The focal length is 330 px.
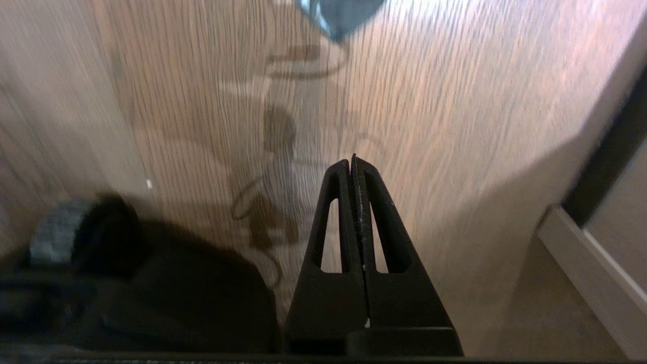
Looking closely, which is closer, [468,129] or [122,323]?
[122,323]

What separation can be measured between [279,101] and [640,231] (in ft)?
1.470

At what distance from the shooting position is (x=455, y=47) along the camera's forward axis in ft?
1.200

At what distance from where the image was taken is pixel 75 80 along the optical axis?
1.290 feet

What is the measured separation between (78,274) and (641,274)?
64.8cm

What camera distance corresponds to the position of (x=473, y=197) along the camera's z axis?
1.581 feet

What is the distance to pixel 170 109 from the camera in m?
0.414

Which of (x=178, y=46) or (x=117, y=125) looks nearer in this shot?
(x=178, y=46)

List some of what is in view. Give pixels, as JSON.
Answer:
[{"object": "cloth", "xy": [338, 14]}]

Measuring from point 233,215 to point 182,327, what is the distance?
190mm

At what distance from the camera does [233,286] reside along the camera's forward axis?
499 millimetres

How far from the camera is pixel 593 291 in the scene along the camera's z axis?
1.320ft

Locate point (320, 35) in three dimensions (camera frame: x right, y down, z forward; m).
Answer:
(-0.003, -0.159, 0.366)

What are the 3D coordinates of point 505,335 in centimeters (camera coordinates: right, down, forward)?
(39.0, 34.0, 68.5)

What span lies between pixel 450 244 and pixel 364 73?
1.059 feet

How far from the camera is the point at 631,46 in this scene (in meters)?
0.358

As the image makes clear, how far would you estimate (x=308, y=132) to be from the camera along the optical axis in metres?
0.433

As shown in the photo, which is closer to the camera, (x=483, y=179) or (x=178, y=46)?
(x=178, y=46)
